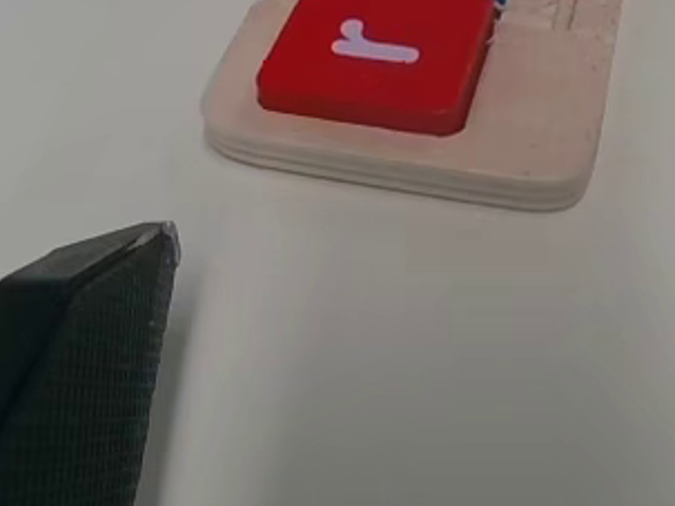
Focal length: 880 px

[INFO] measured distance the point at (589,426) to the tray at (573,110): 4.7 centimeters
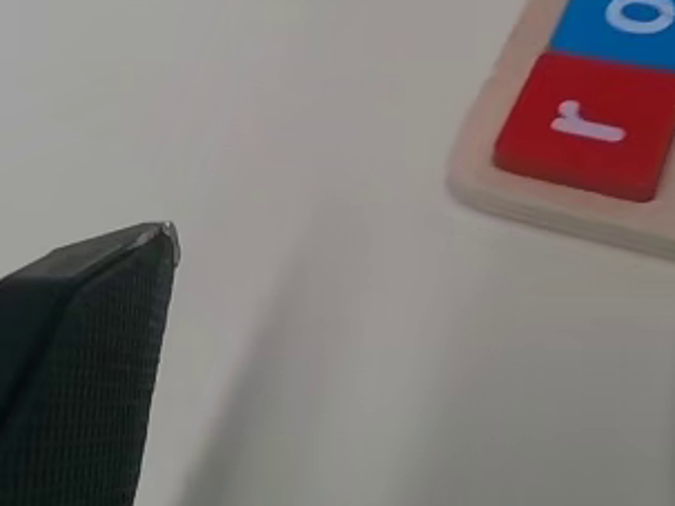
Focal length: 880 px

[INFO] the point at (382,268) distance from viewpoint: 17.1 centimeters
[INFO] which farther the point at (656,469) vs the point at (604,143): The point at (604,143)
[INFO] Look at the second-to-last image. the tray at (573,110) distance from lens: 12.7 centimeters
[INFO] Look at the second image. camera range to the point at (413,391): 15.5 centimeters
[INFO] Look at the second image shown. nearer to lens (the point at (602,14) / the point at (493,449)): The point at (493,449)
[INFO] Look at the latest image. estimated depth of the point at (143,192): 19.6 centimeters
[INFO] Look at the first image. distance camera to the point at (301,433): 11.0 centimeters
